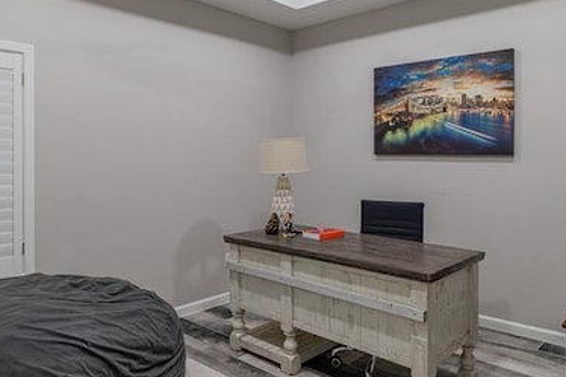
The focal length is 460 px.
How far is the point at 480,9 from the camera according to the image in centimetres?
345

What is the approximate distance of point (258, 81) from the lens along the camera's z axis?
179 inches

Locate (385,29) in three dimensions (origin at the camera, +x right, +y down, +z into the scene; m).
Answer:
(0.94, -1.46, 4.05)

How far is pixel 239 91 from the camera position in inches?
172

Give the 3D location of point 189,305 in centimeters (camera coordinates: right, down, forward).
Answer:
(-80, 99, 403)

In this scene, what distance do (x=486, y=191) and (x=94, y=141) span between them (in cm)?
300

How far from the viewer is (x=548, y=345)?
3.21m

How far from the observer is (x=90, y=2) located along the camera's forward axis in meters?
3.30

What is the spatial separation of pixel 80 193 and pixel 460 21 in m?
3.21

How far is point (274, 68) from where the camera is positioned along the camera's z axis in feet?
15.5

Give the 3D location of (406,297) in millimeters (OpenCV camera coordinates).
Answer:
(610, 530, 2271)

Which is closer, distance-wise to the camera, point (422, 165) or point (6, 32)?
point (6, 32)

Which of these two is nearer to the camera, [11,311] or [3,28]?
[11,311]

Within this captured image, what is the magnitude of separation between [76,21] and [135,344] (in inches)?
90.2

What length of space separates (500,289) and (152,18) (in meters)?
3.49

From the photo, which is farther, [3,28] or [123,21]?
[123,21]

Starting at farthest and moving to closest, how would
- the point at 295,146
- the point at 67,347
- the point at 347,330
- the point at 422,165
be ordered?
the point at 422,165, the point at 295,146, the point at 347,330, the point at 67,347

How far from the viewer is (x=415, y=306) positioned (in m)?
2.23

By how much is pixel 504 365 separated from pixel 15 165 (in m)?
3.38

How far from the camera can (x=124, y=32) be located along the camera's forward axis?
3.51 metres

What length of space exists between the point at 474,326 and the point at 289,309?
107cm

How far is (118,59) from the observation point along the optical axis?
11.4ft

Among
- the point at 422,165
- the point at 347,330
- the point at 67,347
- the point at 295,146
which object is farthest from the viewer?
the point at 422,165
